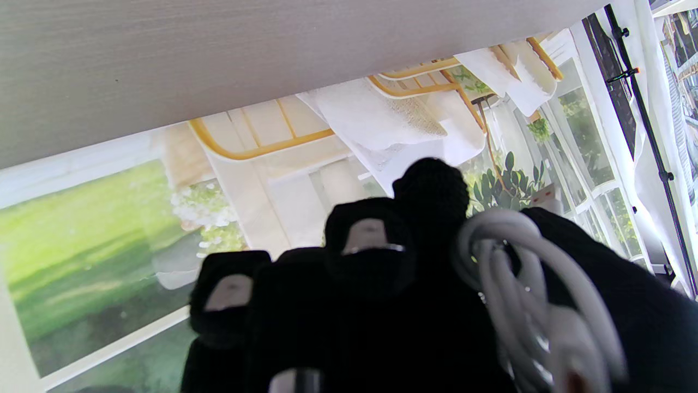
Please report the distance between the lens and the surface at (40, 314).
~0.28 m
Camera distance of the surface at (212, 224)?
~0.36 m
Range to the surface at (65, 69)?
~0.20 m
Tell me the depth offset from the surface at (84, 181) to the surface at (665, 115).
~0.77 m
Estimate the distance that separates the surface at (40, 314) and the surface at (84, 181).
~0.13 m
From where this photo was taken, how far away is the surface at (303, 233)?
~0.40 m
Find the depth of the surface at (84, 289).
~0.30 m
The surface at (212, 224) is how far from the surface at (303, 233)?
~0.11 m
